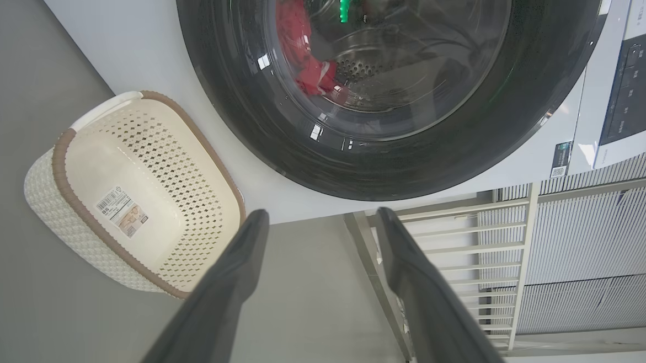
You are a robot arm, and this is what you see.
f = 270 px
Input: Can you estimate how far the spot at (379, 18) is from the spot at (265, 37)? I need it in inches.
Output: 6.5
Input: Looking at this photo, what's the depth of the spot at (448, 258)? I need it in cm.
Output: 160.8
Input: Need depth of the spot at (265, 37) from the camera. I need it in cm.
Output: 36.0
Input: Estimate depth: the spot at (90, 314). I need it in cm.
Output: 36.5
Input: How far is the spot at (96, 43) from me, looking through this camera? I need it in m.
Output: 0.380
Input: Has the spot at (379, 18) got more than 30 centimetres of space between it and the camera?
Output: yes
